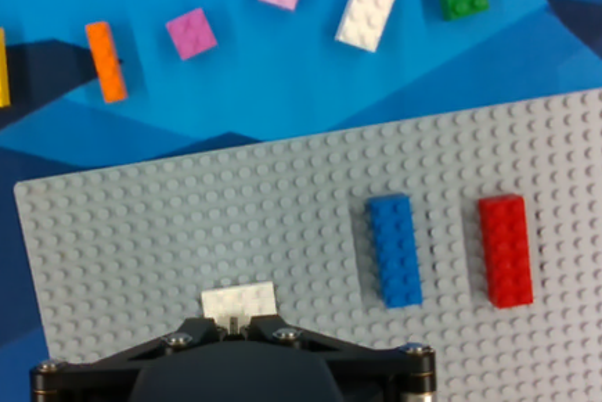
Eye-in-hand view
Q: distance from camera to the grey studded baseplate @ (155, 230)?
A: 27.9 cm.
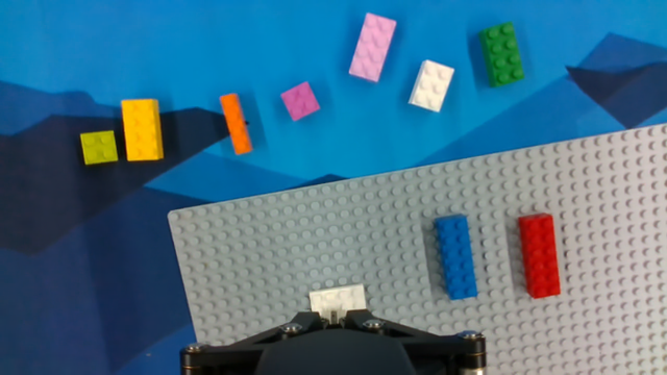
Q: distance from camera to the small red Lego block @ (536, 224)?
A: 26.7 cm.
